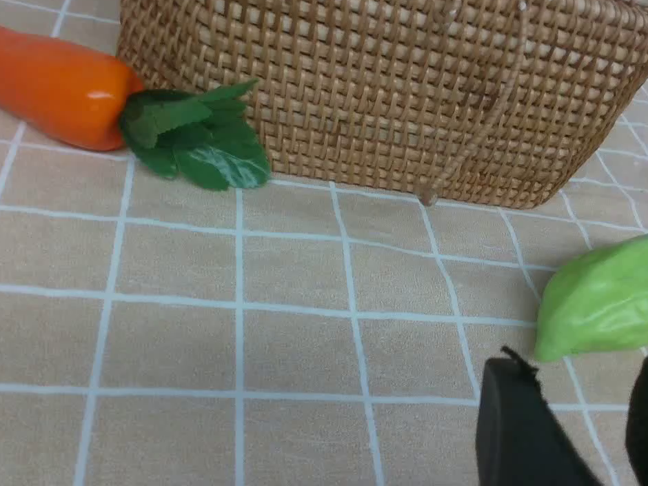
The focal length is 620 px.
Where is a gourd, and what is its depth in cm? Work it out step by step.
Pixel: (638, 293)
Edges: (620, 243), (645, 346)
Span in pixels = √((645 - 620)² + (346 - 243)²) = 106 px
True span ≈ 4.6 cm
Distance from the camera = focal length × true span / span in pixels = 620 × 4.6 / 106 = 26.9 cm
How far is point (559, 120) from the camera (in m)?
0.301
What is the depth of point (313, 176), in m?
0.315
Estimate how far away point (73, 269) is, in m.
0.236
